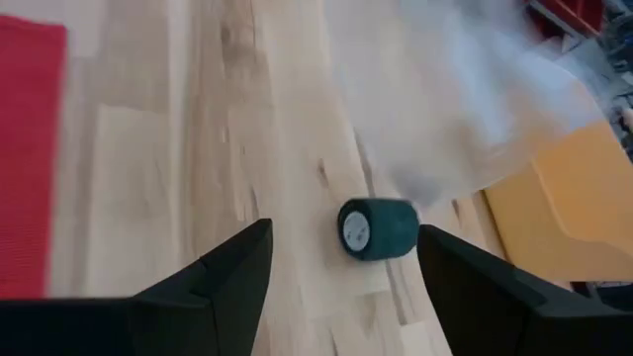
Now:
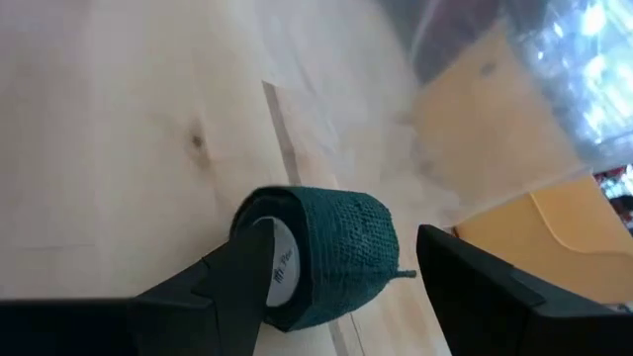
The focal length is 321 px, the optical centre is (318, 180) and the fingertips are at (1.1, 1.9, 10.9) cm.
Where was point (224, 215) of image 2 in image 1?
[335, 207]
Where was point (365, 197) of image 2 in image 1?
[404, 204]
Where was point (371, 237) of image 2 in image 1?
[405, 224]
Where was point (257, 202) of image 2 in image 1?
[352, 205]
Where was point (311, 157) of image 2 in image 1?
[379, 175]
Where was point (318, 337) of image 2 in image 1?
[379, 265]
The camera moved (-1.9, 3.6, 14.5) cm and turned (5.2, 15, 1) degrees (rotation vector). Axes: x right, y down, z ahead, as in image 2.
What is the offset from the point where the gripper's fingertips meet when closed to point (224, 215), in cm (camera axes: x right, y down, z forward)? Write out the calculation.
Match in image 1: (335, 207)
Lens distortion: small, but the shift is too small to rely on once the turn is undone
Estimated depth ≈ 13.5 cm
Right of the camera = (x - centre x) · depth / focal length = (224 - 318) · 13.5 / 321 = -4.0 cm
Down from the camera = (y - centre y) · depth / focal length = (215 - 180) · 13.5 / 321 = 1.5 cm
Offset = (right, down, depth) - fingertips = (-4.0, 1.5, 13.5) - (1.1, 1.9, 10.9) = (-5.1, -0.4, 2.6) cm
Between the fingers? no
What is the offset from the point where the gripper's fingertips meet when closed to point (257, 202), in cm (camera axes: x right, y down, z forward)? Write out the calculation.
Match in image 1: (352, 205)
Lens distortion: small
Without the rotation = (352, 205) rotated by (-5.2, -15, -1) degrees = (268, 235)
Disparity in y = 235 - 202 = 33 px
Pixels from centre = 235 - 180 = 55 px
Depth = (focal length · move down - pixels from centre · move ahead) / disparity = (321 · 3.6 - 55 · 14.5) / 33 = (1155.6 - 797.5) / 33 = 358.1 / 33 = 10.9 cm
Right of the camera = (x - centre x) · depth / focal length = (257 - 318) · 10.9 / 321 = -2.1 cm
Down from the camera = (y - centre y) · depth / focal length = (202 - 180) · 10.9 / 321 = 0.7 cm
Offset = (right, down, depth) - fingertips = (-2.1, 0.7, 10.9) - (1.1, 1.9, 10.9) = (-3.2, -1.2, 0.0) cm
Between the fingers? maybe
